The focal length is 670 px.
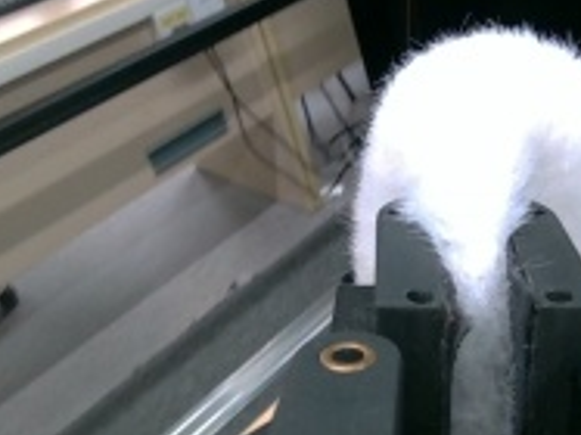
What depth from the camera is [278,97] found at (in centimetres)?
167.4

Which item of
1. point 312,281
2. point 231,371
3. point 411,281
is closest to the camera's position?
point 411,281

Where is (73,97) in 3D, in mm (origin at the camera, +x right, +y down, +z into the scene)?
(-309, -174, 1027)

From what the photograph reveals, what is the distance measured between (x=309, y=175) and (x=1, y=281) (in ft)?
2.47

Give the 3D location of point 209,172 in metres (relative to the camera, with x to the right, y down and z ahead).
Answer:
(-0.239, -0.139, 2.134)

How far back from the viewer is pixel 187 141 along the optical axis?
5.085 ft

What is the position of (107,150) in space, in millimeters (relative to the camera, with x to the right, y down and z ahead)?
(-366, -137, 1441)

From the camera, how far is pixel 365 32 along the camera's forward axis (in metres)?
1.41

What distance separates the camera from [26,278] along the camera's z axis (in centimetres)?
194.5

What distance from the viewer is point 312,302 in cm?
154.7

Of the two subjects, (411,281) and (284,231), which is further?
(284,231)

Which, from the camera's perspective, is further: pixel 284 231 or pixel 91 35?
pixel 284 231

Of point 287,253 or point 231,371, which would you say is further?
point 287,253

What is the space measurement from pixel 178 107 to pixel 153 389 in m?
0.60

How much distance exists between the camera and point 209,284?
1.70m

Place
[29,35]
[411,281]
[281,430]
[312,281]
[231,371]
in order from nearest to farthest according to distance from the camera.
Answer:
[281,430] < [411,281] < [29,35] < [231,371] < [312,281]

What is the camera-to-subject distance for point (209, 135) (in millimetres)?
1578

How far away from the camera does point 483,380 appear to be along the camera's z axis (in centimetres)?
8.8

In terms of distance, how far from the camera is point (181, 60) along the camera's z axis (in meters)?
1.12

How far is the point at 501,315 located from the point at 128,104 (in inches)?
55.88

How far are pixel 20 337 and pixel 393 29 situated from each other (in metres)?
1.16

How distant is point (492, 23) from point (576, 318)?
1.54 m

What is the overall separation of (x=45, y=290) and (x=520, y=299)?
75.21 inches
